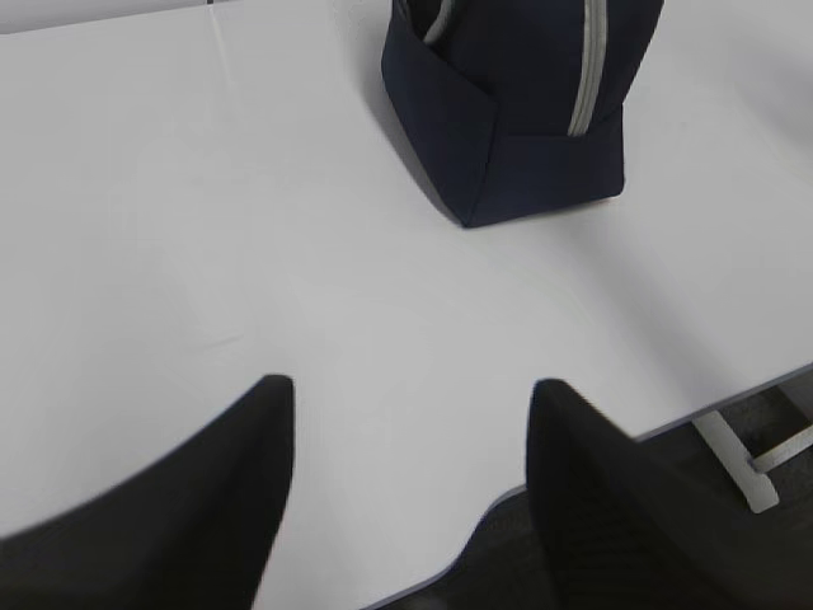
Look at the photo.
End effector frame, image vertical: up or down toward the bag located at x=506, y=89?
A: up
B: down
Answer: A
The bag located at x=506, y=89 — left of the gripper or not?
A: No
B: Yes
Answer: A
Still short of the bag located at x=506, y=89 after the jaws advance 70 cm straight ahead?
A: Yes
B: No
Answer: B
